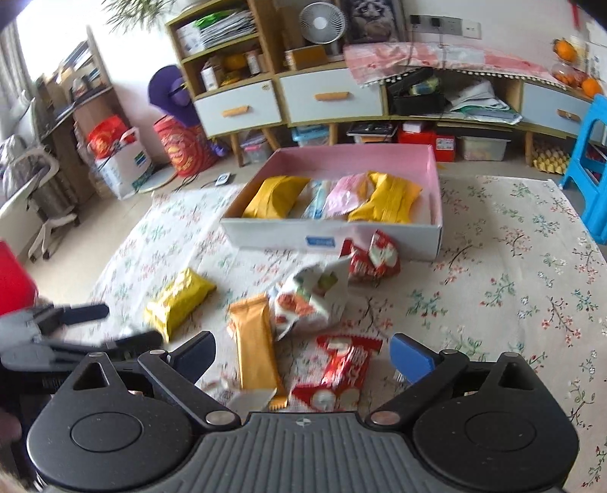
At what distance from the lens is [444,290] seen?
9.82 inches

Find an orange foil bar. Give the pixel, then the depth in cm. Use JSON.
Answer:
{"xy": [254, 337], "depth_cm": 23.9}

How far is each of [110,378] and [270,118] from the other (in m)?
1.136

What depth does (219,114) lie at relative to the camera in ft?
3.351

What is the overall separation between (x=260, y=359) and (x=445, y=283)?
7.46 inches

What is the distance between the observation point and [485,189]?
0.338m

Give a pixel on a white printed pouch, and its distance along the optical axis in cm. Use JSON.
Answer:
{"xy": [311, 299], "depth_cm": 20.9}

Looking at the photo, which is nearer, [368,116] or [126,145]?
[368,116]

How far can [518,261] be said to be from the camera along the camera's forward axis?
9.77 inches

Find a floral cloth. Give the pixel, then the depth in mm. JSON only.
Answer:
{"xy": [511, 288], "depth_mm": 230}

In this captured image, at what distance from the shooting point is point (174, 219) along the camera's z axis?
17.97 inches

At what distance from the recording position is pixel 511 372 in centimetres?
6.9

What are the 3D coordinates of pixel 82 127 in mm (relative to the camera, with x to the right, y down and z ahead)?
(-1374, -871, 1164)

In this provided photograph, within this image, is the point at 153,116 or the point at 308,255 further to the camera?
the point at 153,116

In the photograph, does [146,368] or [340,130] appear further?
[340,130]

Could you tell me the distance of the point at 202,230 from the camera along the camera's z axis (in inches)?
16.17

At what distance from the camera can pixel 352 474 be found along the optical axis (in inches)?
1.57

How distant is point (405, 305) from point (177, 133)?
4.489ft

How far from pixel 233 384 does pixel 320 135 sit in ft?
3.517

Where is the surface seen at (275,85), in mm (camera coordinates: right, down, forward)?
(-112, -692, 900)
